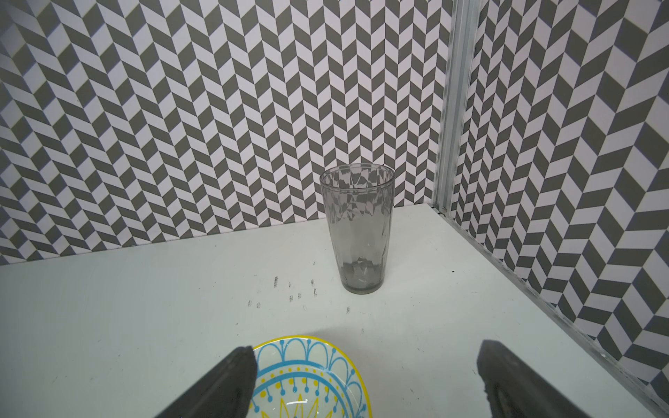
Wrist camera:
offset fingertips→the blue-and-yellow bowl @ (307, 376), gripper frame, all three axes
Round it.

left by 0.04 m, down by 0.10 m, forward by 0.05 m

Estimate how much forward motion is left before the fingertips draw level with the grey tumbler. Round it.

approx. 0.16 m

